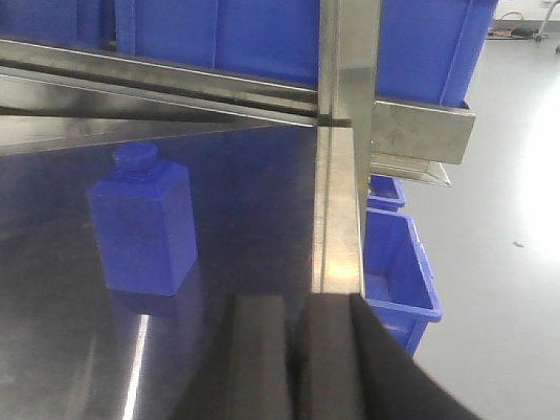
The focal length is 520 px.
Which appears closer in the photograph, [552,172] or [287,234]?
[287,234]

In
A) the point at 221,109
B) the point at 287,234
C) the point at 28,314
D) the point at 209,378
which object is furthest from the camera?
the point at 221,109

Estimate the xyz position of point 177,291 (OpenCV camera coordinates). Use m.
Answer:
(-0.064, 0.050, 0.325)

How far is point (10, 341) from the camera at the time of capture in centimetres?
29.0

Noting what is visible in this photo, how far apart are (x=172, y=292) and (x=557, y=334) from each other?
1.301 meters

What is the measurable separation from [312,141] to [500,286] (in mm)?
1168

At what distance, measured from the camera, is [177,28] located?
0.626 metres

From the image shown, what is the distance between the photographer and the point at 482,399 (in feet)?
3.807

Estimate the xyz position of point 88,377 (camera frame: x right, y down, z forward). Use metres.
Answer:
(-0.096, 0.084, 0.266)

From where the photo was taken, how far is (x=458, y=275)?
154.0 centimetres

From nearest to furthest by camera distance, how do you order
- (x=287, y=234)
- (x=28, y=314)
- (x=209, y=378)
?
(x=209, y=378) < (x=28, y=314) < (x=287, y=234)

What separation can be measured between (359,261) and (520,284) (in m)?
1.325

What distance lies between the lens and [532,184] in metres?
2.025

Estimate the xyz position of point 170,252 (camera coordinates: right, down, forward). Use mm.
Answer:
(-65, 25, 308)

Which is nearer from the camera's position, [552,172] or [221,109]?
[221,109]

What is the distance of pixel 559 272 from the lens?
5.076 feet

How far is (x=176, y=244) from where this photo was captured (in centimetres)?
31.6

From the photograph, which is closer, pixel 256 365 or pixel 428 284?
pixel 256 365

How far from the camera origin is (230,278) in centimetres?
33.7

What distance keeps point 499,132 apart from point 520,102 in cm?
54.3

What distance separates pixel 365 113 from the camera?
573 mm

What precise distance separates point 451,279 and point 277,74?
1.093 metres
